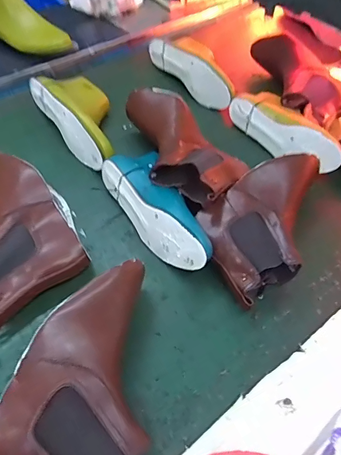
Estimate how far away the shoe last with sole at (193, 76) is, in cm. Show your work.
Endpoints: (152, 40), (229, 106)
Physical span ≈ 22.1 cm
Span in the image = √((229 − 152)² + (106 − 40)²) = 101 px
Focal length ≈ 390 px
Distance from the camera = focal length × physical span ÷ span in the image = 390 × 22.1 ÷ 101 = 85.3 cm
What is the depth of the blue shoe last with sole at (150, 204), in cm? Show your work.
Endpoints: (121, 155), (193, 271)
Physical span ≈ 21.2 cm
Span in the image = √((193 − 121)² + (271 − 155)²) = 137 px
Distance from the camera = focal length × physical span ÷ span in the image = 390 × 21.2 ÷ 137 = 60.4 cm
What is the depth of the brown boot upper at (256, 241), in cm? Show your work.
Endpoints: (208, 237), (318, 161)
Physical span ≈ 21.0 cm
Span in the image = √((318 − 208)² + (237 − 161)²) = 134 px
Distance from the camera = focal length × physical span ÷ span in the image = 390 × 21.0 ÷ 134 = 61.1 cm
